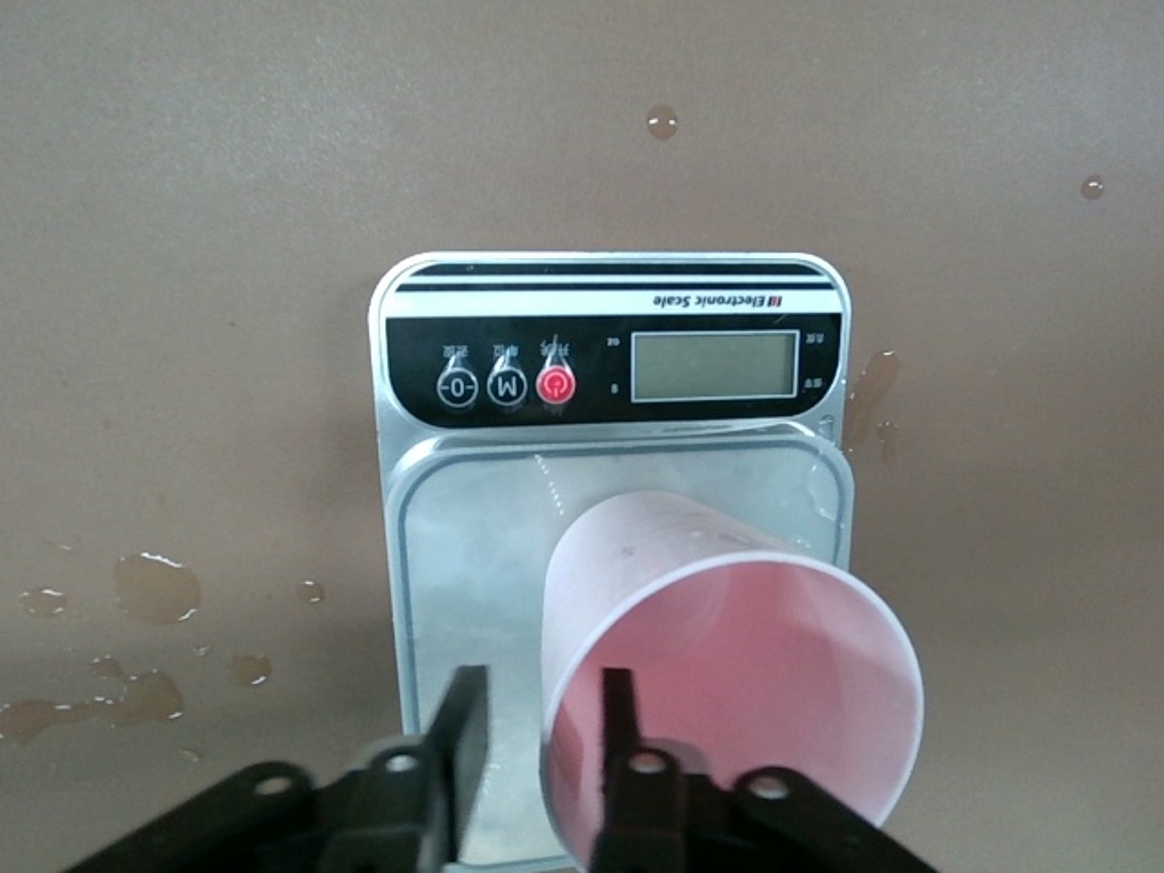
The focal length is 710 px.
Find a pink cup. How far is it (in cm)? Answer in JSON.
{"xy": [770, 659], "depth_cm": 20.1}
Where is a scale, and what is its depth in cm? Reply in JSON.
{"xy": [555, 382], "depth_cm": 21.3}
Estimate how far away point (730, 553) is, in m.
0.145
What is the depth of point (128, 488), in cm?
21.8
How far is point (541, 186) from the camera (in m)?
0.218
